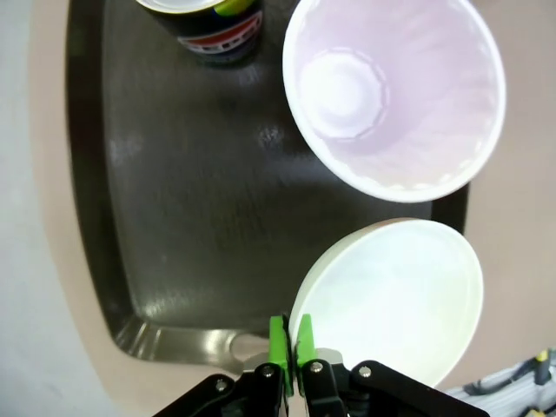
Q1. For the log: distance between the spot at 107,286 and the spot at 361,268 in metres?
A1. 0.210m

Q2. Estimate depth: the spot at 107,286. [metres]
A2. 0.240m

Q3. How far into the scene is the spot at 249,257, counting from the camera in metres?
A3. 0.249m

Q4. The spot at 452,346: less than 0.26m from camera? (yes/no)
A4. yes

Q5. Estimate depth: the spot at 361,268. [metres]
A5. 0.142m

